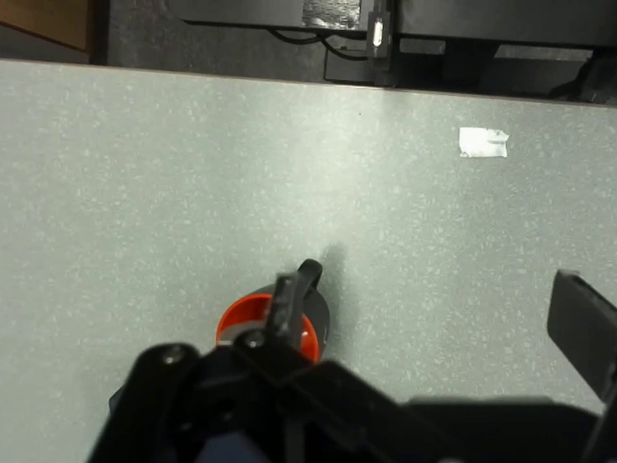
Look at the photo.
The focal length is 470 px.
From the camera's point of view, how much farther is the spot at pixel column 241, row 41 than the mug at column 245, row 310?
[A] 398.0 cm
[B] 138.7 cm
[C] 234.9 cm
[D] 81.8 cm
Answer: D
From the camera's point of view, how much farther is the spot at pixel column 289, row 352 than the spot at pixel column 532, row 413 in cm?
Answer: 2.1 cm.
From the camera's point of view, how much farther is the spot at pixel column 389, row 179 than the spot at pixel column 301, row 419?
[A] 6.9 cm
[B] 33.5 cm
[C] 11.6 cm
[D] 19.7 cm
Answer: B
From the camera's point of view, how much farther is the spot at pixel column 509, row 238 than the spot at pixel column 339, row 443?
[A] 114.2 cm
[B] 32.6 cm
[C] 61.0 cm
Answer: B
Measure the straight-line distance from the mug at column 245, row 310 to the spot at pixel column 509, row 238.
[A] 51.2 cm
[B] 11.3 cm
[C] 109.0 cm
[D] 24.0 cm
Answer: D
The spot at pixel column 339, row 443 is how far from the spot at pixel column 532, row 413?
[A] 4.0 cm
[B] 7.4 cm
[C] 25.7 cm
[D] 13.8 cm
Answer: A
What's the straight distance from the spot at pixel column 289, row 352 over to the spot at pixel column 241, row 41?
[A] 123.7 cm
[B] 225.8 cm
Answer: A
